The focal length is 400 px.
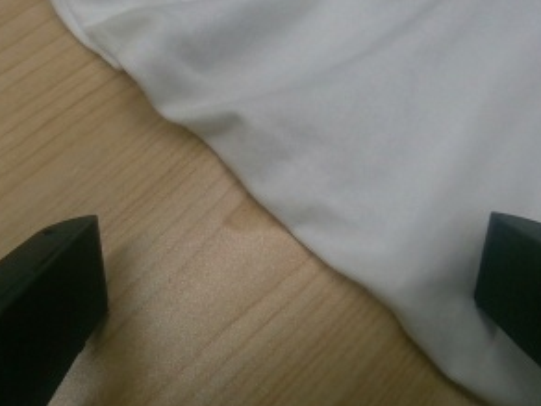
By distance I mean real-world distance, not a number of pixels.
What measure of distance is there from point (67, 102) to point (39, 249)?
0.216 ft

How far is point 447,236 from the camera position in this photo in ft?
0.352

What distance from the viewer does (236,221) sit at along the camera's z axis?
0.108 metres

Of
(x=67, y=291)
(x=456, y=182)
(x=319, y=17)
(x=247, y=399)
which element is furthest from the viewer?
(x=319, y=17)

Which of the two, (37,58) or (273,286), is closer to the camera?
(273,286)

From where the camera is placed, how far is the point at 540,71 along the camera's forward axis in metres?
0.129

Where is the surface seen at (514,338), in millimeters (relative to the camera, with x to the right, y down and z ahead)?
(48, 27, 82)

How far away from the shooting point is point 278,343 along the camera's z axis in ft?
0.318

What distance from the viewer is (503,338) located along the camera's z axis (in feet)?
0.325

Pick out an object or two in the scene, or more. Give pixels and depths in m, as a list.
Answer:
- T-shirt [412,125]: 0.119 m

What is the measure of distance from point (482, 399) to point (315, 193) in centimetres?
6.2

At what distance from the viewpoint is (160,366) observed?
0.093 meters

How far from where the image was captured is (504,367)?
9.6 centimetres

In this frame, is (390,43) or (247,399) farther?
(390,43)

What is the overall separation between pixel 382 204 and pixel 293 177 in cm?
2.5

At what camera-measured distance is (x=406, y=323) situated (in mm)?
99

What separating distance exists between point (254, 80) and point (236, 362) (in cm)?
8.0

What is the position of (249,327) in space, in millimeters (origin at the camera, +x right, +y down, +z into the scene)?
(-5, 30, 98)
